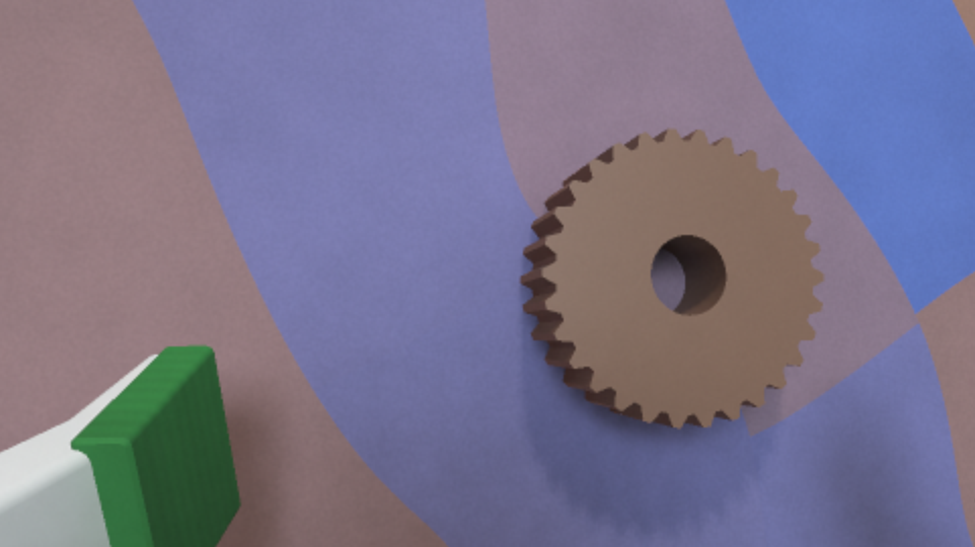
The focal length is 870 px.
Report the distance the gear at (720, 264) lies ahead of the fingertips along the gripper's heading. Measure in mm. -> Approximately 40 millimeters
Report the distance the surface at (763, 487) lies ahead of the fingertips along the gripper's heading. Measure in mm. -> Approximately 41 millimeters
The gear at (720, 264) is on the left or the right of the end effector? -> Right
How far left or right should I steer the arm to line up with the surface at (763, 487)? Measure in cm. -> Right: 3.2 centimeters
